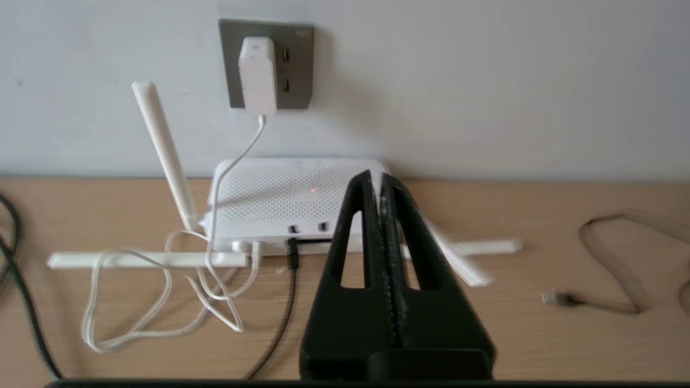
Looking at this photo, is the adapter @ <257, 73> or the router @ <285, 197> farther from where the picture was taken? router
Give me the range from the camera to the wall socket @ <299, 70>. [centimeters] 34.2
Does the camera see the spot at pixel <561, 68> at a greater distance than the worktop @ <512, 333>? yes
The spot at pixel <574, 246> or the spot at pixel <307, 270>, farther from camera? spot at pixel <574, 246>
Does the spot at pixel <329, 217> sit beyond the 28 cm mark from the camera? yes
The wall socket @ <299, 70> and the router @ <285, 197>: distance (centimeters)? 12.9
I need to know if the spot at pixel <649, 59> is closer than 20 cm to the camera. no
